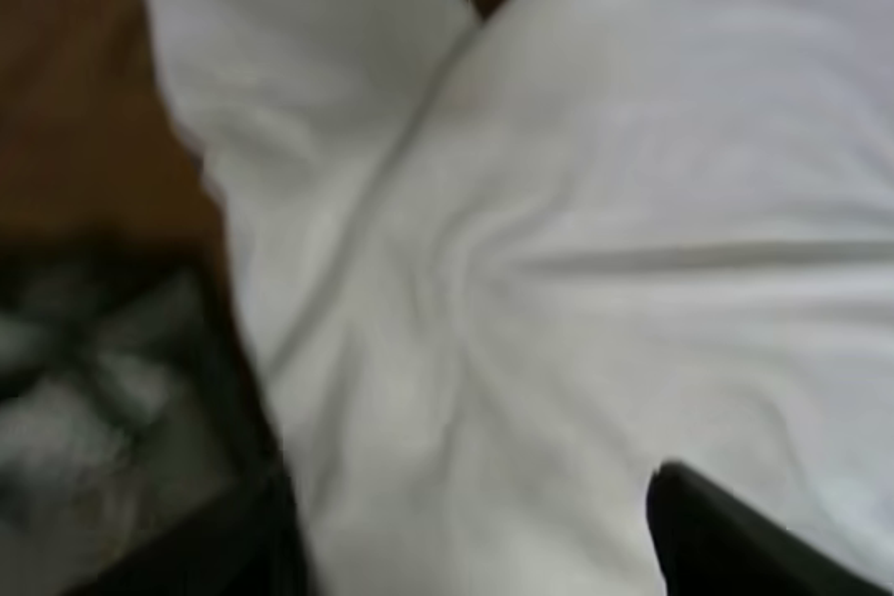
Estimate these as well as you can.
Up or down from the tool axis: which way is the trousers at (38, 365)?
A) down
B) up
A)
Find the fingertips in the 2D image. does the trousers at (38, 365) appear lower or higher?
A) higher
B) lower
A)
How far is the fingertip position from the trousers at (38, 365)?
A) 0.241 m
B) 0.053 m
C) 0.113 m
A)
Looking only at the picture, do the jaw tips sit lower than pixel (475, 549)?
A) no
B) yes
A)
